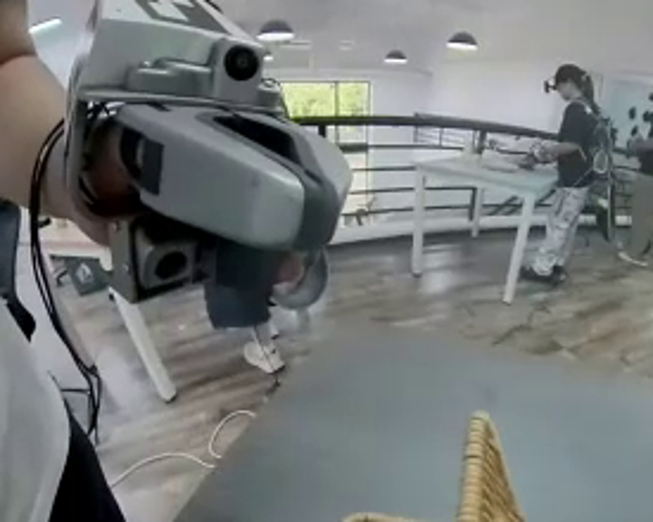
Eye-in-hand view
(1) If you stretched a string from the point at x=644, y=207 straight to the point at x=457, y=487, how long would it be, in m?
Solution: about 3.85 metres
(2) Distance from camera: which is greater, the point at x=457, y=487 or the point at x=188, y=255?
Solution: the point at x=457, y=487
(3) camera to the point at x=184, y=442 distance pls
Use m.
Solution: about 1.39 metres
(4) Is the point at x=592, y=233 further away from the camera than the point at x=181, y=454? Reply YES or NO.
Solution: YES
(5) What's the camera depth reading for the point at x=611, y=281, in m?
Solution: about 2.39 metres
